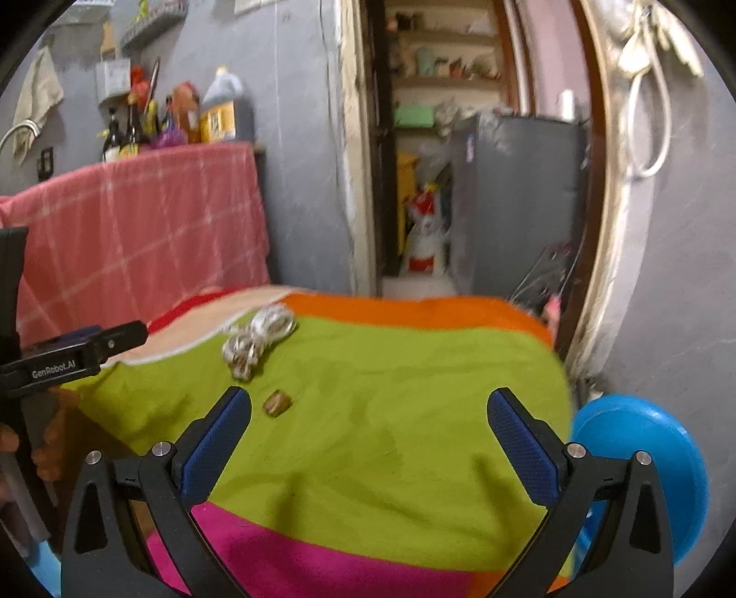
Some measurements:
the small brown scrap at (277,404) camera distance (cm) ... 19.9
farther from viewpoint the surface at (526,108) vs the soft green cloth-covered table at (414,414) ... surface at (526,108)
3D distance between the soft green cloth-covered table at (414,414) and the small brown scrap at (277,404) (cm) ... 10.2
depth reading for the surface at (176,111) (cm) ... 42.9
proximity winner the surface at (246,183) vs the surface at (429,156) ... surface at (246,183)
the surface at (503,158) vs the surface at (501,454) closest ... surface at (501,454)
